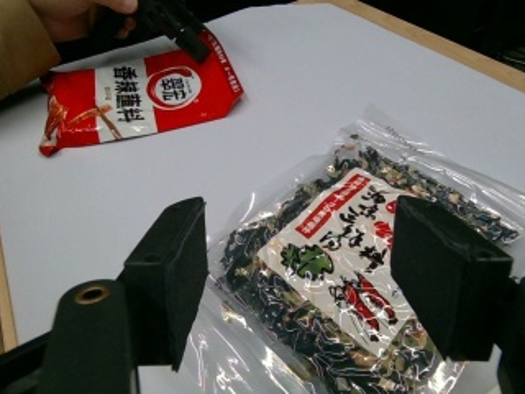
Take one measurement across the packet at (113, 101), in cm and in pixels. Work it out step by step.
True size ≈ 20.6 cm
Opposite edges: (46, 120), (231, 68)
Size in the image = √((231 - 46)² + (120 - 68)²) = 192 px
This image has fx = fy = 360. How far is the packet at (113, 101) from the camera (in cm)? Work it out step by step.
Depth = focal length · true size / size in the image = 360 · 20.6 / 192 = 38.6 cm
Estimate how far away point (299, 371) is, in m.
0.20
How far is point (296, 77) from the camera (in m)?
0.42
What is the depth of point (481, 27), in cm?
142.7
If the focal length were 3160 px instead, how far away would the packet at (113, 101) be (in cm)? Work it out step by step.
Depth = focal length · true size / size in the image = 3160 · 20.6 / 192 = 339.0 cm
